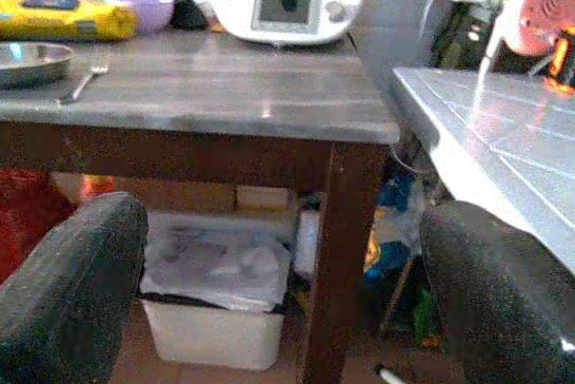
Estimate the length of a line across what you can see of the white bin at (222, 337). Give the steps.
Physical span ≈ 28.2 cm
Edges: (152, 330), (278, 343)
Span in the image = √((278 - 152)² + (343 - 330)²) = 127 px
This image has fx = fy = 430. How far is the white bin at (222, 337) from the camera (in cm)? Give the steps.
Distance = focal length × physical span / span in the image = 430 × 28.2 / 127 = 95.5 cm
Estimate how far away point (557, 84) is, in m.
0.618
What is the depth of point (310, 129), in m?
0.445
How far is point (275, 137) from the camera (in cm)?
47.6
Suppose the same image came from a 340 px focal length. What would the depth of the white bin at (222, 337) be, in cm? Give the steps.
Distance = focal length × physical span / span in the image = 340 × 28.2 / 127 = 75.5 cm
